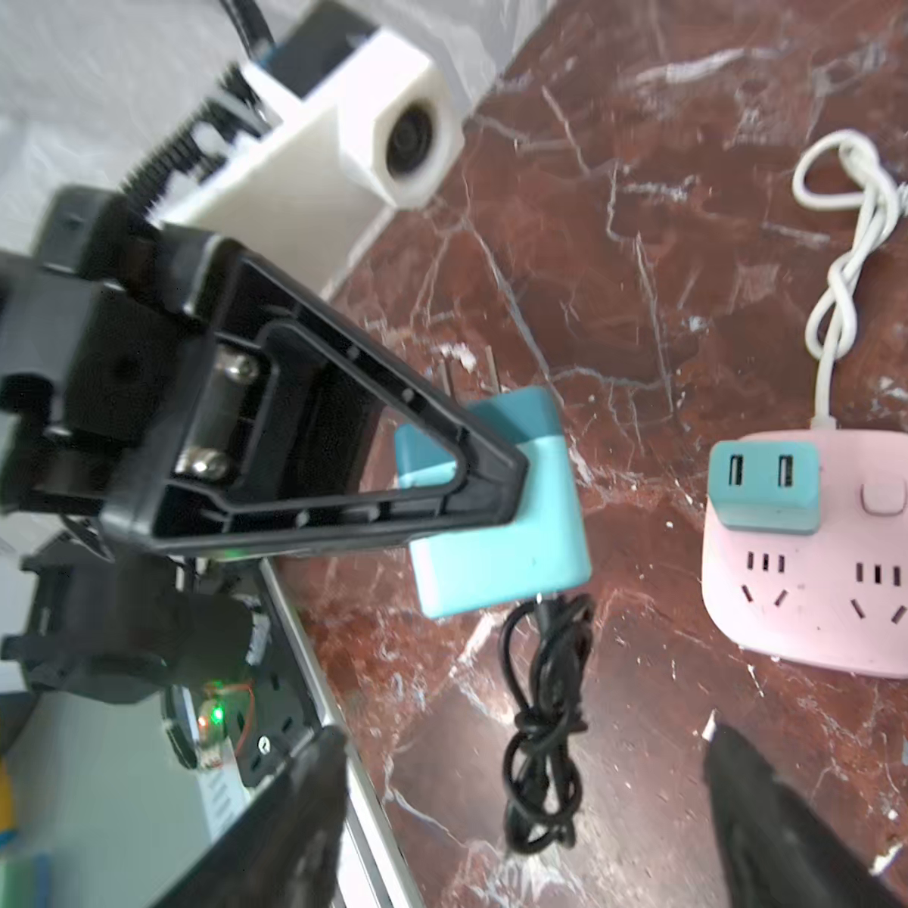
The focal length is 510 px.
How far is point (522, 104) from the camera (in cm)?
50.8
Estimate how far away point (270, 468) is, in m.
0.122
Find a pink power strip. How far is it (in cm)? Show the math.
Position in the image: (850, 597)
Opposite edges: (829, 668), (841, 430)
Apparent size = sqrt((841 - 829)^2 + (668 - 430)^2) = 238 px
Physical size: about 10.0 cm
Distance from the camera = focal length * physical size / apparent size = 510 * 10.0 / 238 = 21.4 cm
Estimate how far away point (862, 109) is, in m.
0.322
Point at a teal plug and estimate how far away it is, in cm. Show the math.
Position in the image: (763, 477)
Opposite edges: (763, 531), (764, 441)
Apparent size = sqrt((764 - 763)^2 + (531 - 441)^2) = 90 px
Physical size: about 3.9 cm
Distance from the camera = focal length * physical size / apparent size = 510 * 3.9 / 90 = 22.1 cm
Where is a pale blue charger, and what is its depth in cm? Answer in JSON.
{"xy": [476, 569], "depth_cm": 11.6}
